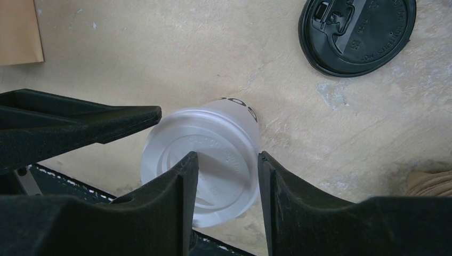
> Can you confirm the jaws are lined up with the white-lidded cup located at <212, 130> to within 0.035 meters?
Yes
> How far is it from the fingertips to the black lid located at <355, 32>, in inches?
approx 5.9 inches
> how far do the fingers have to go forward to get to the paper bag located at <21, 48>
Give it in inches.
Approx. 6.1 inches.
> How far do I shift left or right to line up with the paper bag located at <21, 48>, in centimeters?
23.5 centimeters to the left or so.
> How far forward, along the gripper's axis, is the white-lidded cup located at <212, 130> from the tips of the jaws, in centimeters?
Around 1.0 centimeters to go.
